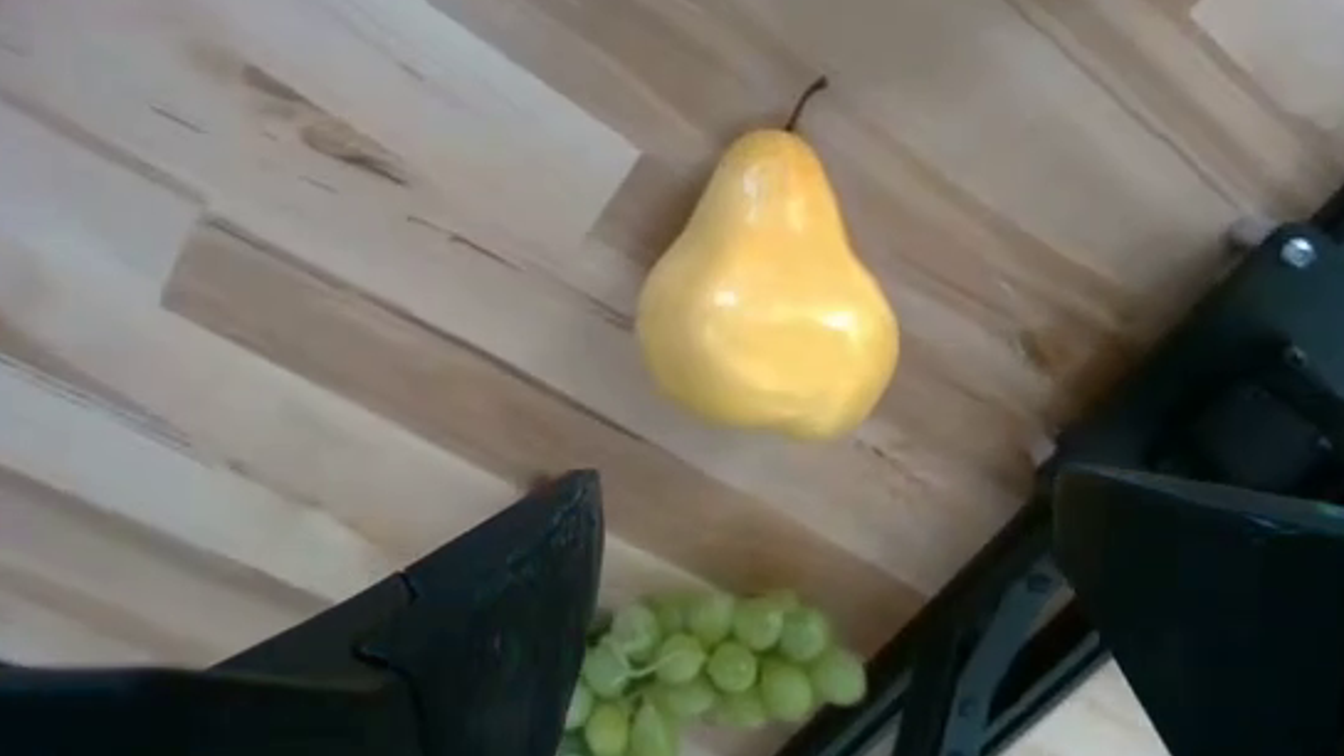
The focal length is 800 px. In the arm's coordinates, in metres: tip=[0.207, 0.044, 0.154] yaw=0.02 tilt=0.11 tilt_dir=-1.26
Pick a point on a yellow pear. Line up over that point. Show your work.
Yellow pear: pixel (769, 324)
Where the gripper would land: (785, 236)
Error right in the image ≈ -0.004 m
Error up in the image ≈ -0.021 m
Image right, in the arm's axes = (cos(yaw), sin(yaw)) = (cos(0.02), sin(0.02)) = (1.000, 0.020)
Image up, in the arm's axes = (-sin(yaw), cos(yaw)) = (-0.020, 1.000)
Move = error right * image right + error up * image up = -0.004 * (1.000, 0.020) + (-0.021) * (-0.020, 1.000) = (-0.004, -0.021) m
Goal = tip + move = (0.207, 0.044) + (-0.004, -0.021) = (0.203, 0.023) m
Length of the move = sqrt((-0.004)^2 + (-0.021)^2) = 0.021 m
Lined up already (within 0.02 m)? 0.021 >= 0.02, so no
